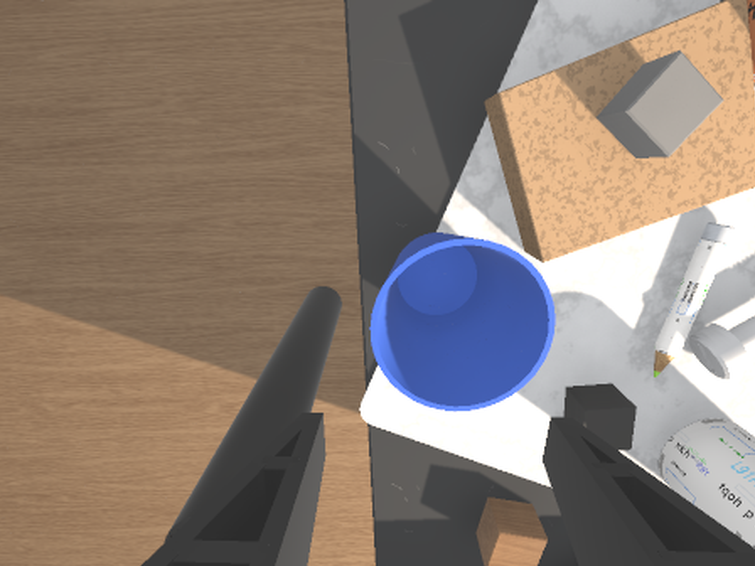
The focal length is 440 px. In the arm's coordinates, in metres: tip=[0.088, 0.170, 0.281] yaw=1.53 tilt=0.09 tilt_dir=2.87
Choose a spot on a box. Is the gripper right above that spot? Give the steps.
Box: pixel (594, 170)
Going straight down, the gripper lands at: (402, 262)
Gap right in the image ≈ 0.111 m
Gap up in the image ≈ 0.054 m
Image right, in the arm's axes = (cos(yaw), sin(yaw)) = (cos(1.53), sin(1.53)) = (0.041, 0.999)
Image up, in the arm's axes = (-sin(yaw), cos(yaw)) = (-0.999, 0.041)
Move = gap right · image right + gap up · image up = 0.111 · (0.041, 0.999) + 0.054 · (-0.999, 0.041) = (-0.049, 0.113) m
New position = tip + move = (0.088, 0.170) + (-0.049, 0.113) = (0.039, 0.283) m
Length of the move = √((-0.049)² + 0.113²) = 0.123 m
Lined up (within 0.02 m)? 0.123 ≥ 0.02, so no
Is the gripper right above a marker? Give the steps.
Marker: pixel (691, 293)
Going straight down, the gripper lands at: (402, 262)
Gap right in the image ≈ 0.204 m
Gap up in the image ≈ -0.027 m
Image right, in the arm's axes = (cos(yaw), sin(yaw)) = (cos(1.53), sin(1.53)) = (0.041, 0.999)
Image up, in the arm's axes = (-sin(yaw), cos(yaw)) = (-0.999, 0.041)
Move = gap right · image right + gap up · image up = 0.204 · (0.041, 0.999) + (-0.027) · (-0.999, 0.041) = (0.035, 0.203) m
New position = tip + move = (0.088, 0.170) + (0.035, 0.203) = (0.123, 0.373) m
Length of the move = √(0.035² + 0.203²) = 0.206 m
Lined up (within 0.02 m)? 0.206 ≥ 0.02, so no
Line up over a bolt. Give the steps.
Bolt: pixel (750, 334)
Going straight down, the gripper lands at: (402, 262)
Gap right in the image ≈ 0.244 m
Gap up in the image ≈ -0.052 m
Image right, in the arm's axes = (cos(yaw), sin(yaw)) = (cos(1.53), sin(1.53)) = (0.041, 0.999)
Image up, in the arm's axes = (-sin(yaw), cos(yaw)) = (-0.999, 0.041)
Move = gap right · image right + gap up · image up = 0.244 · (0.041, 0.999) + (-0.052) · (-0.999, 0.041) = (0.062, 0.242) m
New position = tip + move = (0.088, 0.170) + (0.062, 0.242) = (0.150, 0.412) m
Length of the move = √(0.062² + 0.242²) = 0.250 m
Lined up before the move (within 0.02 m)? 0.250 ≥ 0.02, so no
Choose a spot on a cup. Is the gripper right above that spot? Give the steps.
Cup: pixel (460, 322)
Going straight down, the gripper lands at: (402, 262)
Gap right in the image ≈ 0.043 m
Gap up in the image ≈ -0.046 m
Image right, in the arm's axes = (cos(yaw), sin(yaw)) = (cos(1.53), sin(1.53)) = (0.041, 0.999)
Image up, in the arm's axes = (-sin(yaw), cos(yaw)) = (-0.999, 0.041)
Move = gap right · image right + gap up · image up = 0.043 · (0.041, 0.999) + (-0.046) · (-0.999, 0.041) = (0.048, 0.041) m
New position = tip + move = (0.088, 0.170) + (0.048, 0.041) = (0.136, 0.211) m
Length of the move = √(0.048² + 0.041²) = 0.063 m
Lined up (within 0.02 m)? 0.063 ≥ 0.02, so no
